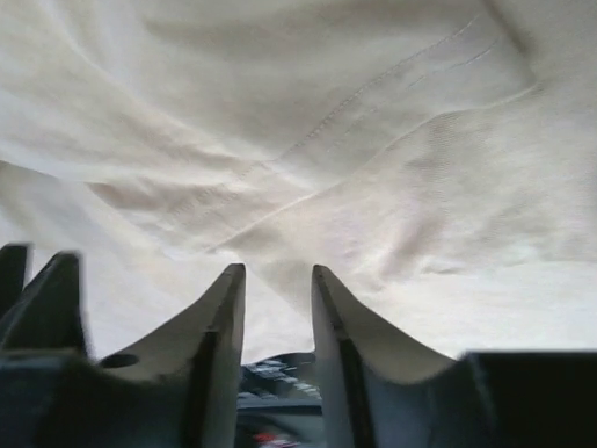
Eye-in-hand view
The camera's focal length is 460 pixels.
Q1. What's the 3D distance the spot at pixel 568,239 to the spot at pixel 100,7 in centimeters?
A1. 17.5

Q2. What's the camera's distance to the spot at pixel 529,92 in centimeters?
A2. 12.0

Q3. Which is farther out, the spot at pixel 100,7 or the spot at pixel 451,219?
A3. spot at pixel 451,219

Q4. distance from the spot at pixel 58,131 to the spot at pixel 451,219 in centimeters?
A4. 17.0

